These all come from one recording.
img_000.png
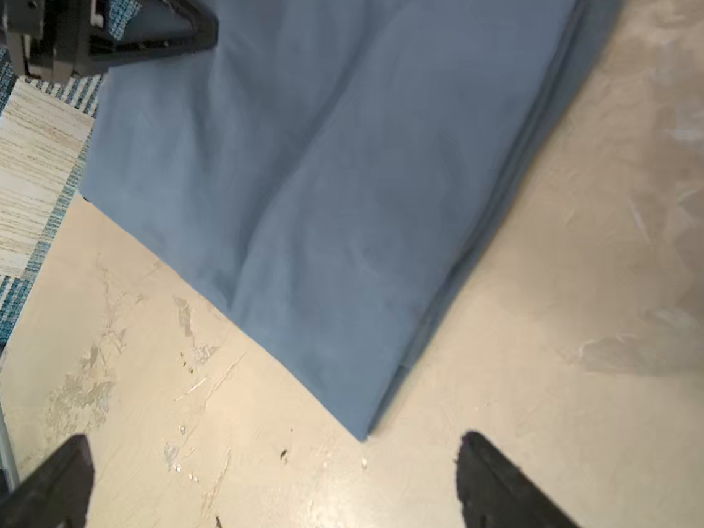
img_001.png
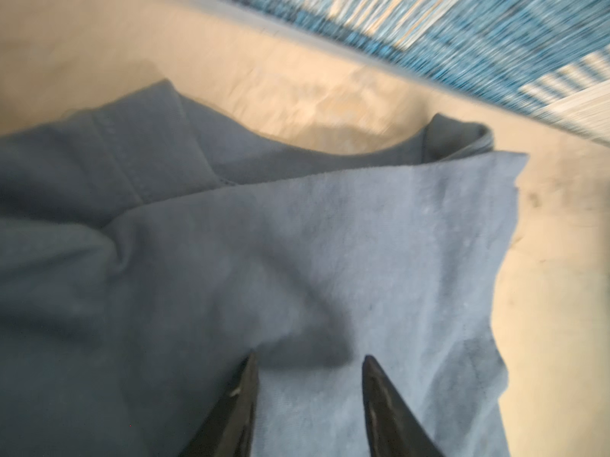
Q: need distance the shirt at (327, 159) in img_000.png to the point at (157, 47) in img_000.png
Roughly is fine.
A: 11 centimeters
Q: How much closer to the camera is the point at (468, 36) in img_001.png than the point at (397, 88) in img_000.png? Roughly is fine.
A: 7 centimeters
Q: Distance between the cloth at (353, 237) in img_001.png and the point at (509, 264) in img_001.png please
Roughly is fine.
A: 16 centimeters
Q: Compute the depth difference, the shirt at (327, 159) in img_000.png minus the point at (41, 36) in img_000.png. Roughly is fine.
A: 10 centimeters
